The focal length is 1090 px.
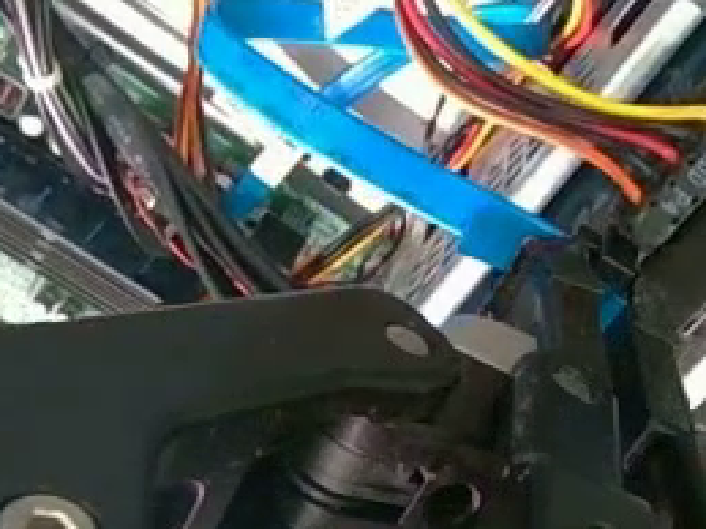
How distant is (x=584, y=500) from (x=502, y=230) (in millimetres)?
75

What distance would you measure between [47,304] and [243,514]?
247mm

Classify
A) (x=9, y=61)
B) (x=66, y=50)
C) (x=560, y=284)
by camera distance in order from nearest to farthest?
(x=560, y=284) → (x=66, y=50) → (x=9, y=61)

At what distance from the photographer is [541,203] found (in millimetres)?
164

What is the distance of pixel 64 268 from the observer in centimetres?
33.0

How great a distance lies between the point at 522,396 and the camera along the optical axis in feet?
0.36

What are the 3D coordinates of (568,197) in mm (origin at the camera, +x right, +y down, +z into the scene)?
(33, -10, 164)

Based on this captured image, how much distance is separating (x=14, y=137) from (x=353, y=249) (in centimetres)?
10.9

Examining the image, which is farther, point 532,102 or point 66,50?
point 66,50

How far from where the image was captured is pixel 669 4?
0.15 metres

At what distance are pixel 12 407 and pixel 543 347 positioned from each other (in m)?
0.06

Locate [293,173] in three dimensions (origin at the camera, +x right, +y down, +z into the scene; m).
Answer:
(-0.016, -0.025, 0.318)

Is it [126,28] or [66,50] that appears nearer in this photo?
[66,50]

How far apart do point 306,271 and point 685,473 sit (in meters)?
0.16

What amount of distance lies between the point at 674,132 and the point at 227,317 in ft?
0.24

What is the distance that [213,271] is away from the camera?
258mm

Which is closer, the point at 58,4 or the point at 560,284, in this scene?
the point at 560,284

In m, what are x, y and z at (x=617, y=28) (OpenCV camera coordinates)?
(0.046, -0.041, 0.189)

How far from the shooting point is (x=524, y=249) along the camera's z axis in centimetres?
14.9

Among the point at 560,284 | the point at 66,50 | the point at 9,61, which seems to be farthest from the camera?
the point at 9,61

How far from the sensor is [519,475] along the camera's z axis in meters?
0.10

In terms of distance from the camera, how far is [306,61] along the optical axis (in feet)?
1.00

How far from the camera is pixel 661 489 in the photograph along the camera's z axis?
11.7cm
